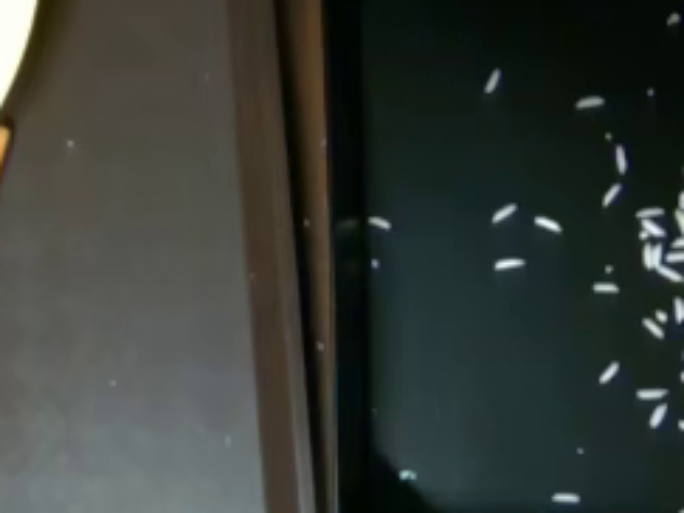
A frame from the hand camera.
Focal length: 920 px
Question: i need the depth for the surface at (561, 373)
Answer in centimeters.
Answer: 25.6 cm

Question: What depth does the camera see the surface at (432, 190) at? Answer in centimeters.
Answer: 25.5 cm

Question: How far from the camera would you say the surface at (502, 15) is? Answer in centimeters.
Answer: 25.5 cm

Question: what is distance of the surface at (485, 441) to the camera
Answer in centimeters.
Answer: 25.6 cm

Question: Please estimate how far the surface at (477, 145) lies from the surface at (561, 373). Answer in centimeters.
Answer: 6.5 cm

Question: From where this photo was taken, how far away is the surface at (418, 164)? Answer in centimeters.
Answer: 25.5 cm

